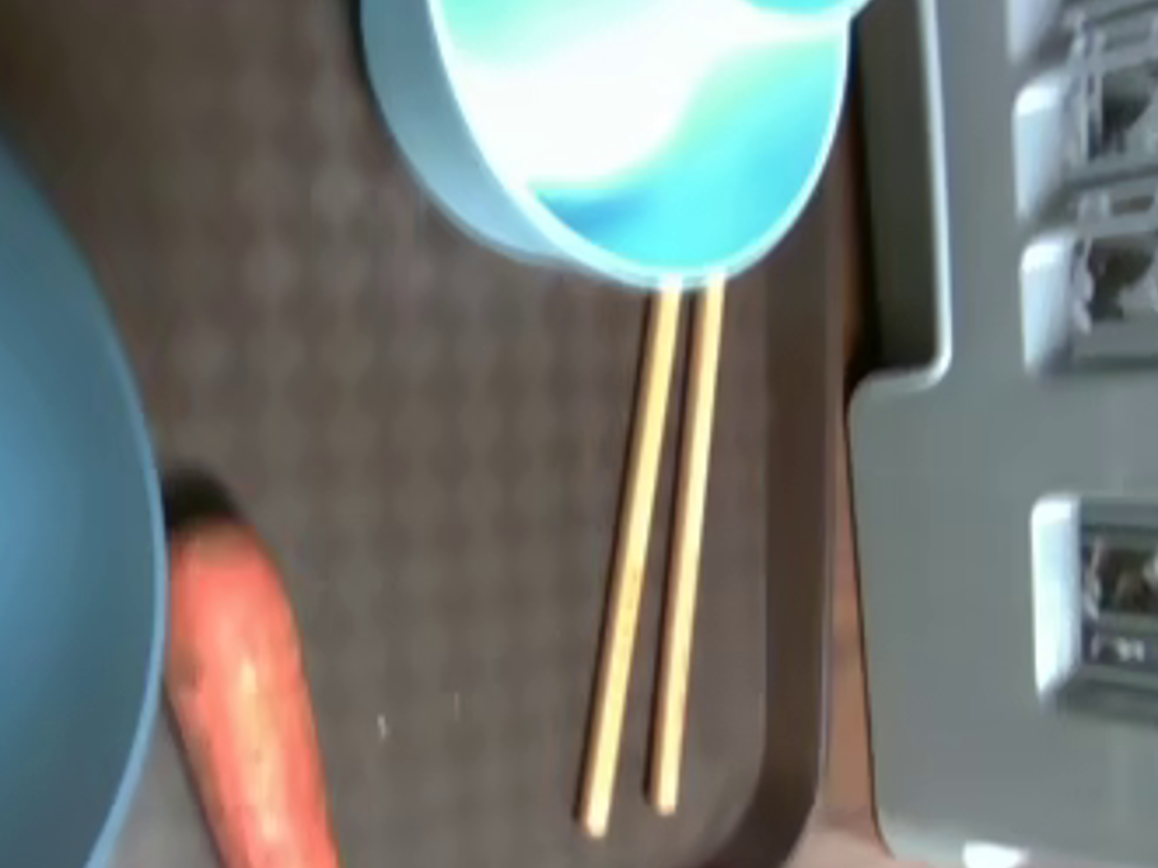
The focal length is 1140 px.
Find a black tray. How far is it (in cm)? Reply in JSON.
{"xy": [390, 372], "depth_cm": 26.3}
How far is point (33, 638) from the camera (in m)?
0.21
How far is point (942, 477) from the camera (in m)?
0.34
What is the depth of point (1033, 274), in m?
0.30
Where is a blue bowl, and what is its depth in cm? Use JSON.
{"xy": [606, 92], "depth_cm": 26.9}
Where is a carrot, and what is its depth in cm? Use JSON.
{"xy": [239, 701], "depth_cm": 22.6}
